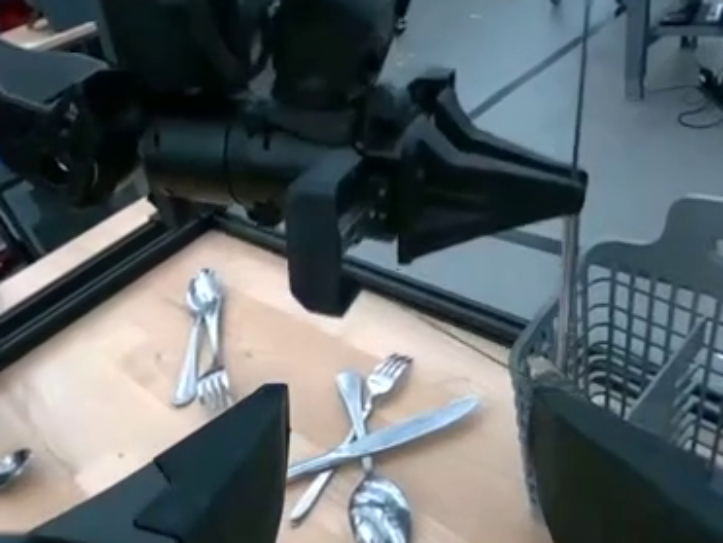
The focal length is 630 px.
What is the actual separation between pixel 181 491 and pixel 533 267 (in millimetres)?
1777

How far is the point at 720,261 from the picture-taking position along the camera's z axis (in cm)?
29.5

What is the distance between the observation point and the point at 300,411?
1.659ft

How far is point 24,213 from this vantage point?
2203mm

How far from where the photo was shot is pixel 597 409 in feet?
0.31

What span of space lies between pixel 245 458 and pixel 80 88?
0.25 m

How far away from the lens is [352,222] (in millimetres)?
242

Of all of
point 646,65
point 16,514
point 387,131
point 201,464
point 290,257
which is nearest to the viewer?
point 201,464

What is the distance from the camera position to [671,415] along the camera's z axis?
33.2cm

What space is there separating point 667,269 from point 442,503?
0.21 metres

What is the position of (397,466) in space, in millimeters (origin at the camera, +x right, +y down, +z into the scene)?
(25, 139, 444)

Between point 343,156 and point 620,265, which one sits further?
point 620,265

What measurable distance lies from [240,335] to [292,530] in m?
0.23

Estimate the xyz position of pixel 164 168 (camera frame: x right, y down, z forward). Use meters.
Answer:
(-0.093, -0.048, 0.295)

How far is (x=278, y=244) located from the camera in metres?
0.70

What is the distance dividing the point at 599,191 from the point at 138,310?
1864 mm

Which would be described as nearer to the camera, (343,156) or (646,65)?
(343,156)

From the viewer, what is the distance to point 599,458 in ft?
0.26

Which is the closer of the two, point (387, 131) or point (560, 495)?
point (560, 495)

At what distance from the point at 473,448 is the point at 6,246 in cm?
240.7

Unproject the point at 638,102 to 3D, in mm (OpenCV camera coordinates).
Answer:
(1148, -699, 2642)

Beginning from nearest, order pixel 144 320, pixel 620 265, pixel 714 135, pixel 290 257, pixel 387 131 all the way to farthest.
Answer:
pixel 290 257 → pixel 387 131 → pixel 620 265 → pixel 144 320 → pixel 714 135

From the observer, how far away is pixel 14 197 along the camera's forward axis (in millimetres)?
2164
